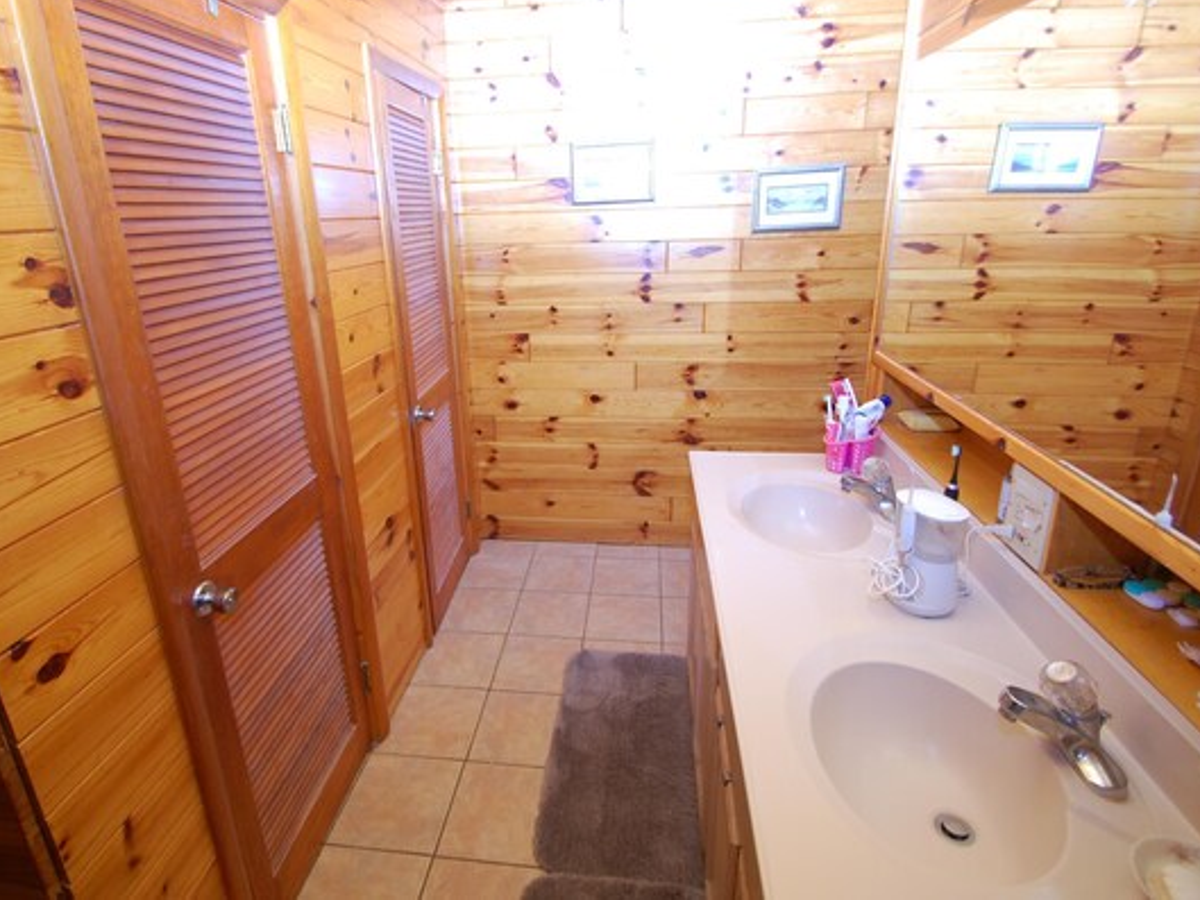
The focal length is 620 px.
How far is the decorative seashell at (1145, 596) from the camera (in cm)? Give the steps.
Edge pixels: (1125, 581), (1168, 604)
True span ≈ 8.6 cm
Apparent span = √((1168 − 1125)² + (604 − 581)²) = 49 px
Depth = focal length × true span ÷ apparent span = 620 × 8.6 ÷ 49 = 108.8 cm
